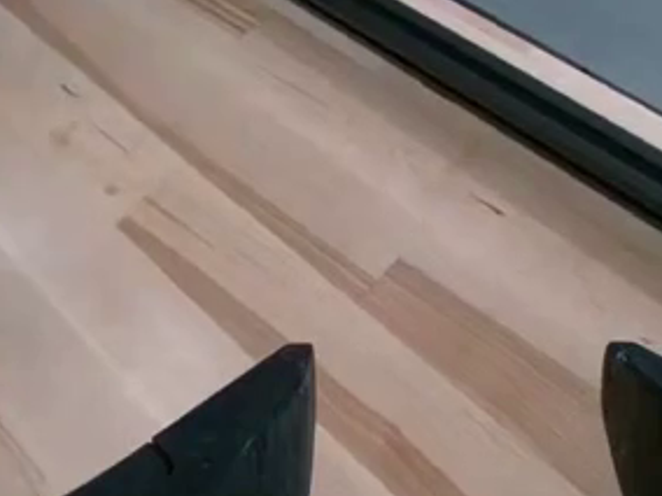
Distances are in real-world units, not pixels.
### Distance of the point at (x=73, y=278) relative to the point at (x=406, y=378)?
Approx. 16.3cm.

### Distance of the point at (x=490, y=133) relative to the point at (x=106, y=64)?
Approx. 20.9cm.

### Distance of the point at (x=628, y=303) relative to the point at (x=467, y=364)?
Approx. 6.5cm.

### What depth would a depth sensor at the camera report for the point at (x=406, y=378)?
Approx. 28.7cm.

### Depth estimate for the point at (x=73, y=278), please.
Approx. 35.1cm.

### Of the point at (x=490, y=133) and the point at (x=628, y=303), is the latter farther from the camera? (yes/no)
No.

